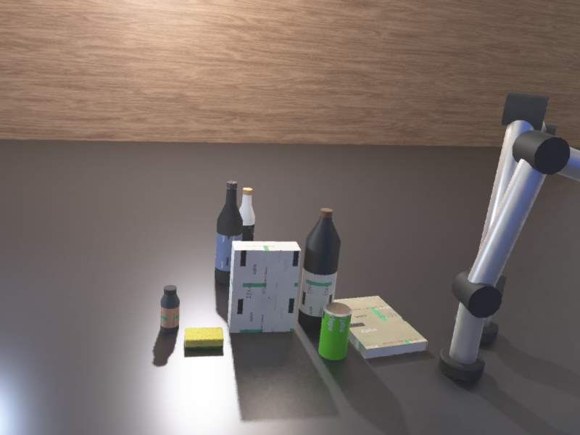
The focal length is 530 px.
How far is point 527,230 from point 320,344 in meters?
1.497

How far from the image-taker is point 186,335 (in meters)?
1.246

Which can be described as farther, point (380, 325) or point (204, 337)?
point (380, 325)

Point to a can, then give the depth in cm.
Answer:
(335,331), 121.5 cm

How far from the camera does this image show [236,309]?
1304mm

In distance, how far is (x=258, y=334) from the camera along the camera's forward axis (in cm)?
132.6

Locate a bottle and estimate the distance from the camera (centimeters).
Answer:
[319, 271], 132.0 centimeters

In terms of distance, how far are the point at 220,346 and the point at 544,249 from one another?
1.490 metres

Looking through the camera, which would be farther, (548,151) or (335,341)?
(335,341)

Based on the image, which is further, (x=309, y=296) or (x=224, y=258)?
(x=224, y=258)

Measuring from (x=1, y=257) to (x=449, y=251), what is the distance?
1.532 m

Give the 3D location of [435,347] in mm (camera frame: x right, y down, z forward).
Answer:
(365, 327, 1340)

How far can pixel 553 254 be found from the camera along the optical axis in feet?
6.848

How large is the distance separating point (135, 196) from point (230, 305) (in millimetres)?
1205

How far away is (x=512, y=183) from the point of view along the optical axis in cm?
111.7

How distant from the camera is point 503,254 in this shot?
3.728ft

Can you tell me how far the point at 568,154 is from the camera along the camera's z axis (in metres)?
1.069

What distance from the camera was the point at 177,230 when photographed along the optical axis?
1.974 metres

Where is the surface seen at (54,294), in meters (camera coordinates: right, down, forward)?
(-0.631, 0.207, 1.431)
